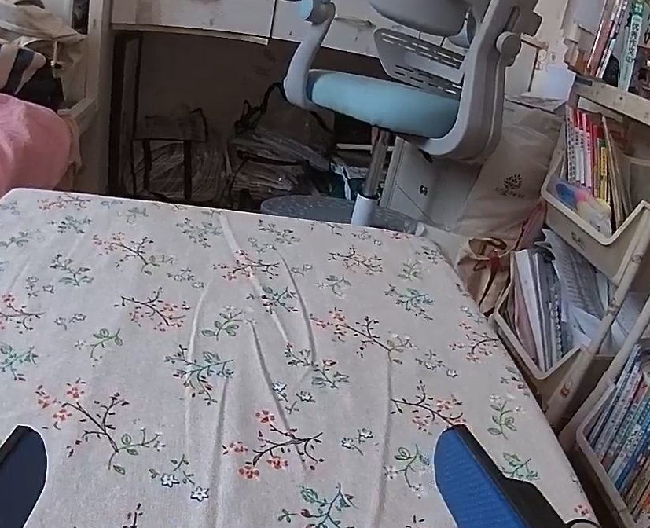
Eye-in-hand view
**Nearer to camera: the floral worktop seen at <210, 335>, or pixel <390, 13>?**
Between the floral worktop seen at <210, 335> and pixel <390, 13>, the one that comes first in depth is the floral worktop seen at <210, 335>.

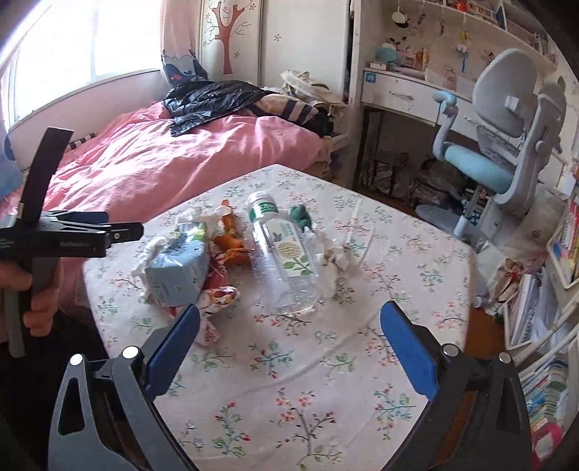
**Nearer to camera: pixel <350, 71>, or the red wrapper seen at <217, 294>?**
Between pixel <350, 71> and the red wrapper seen at <217, 294>, the one that comes first in depth is the red wrapper seen at <217, 294>.

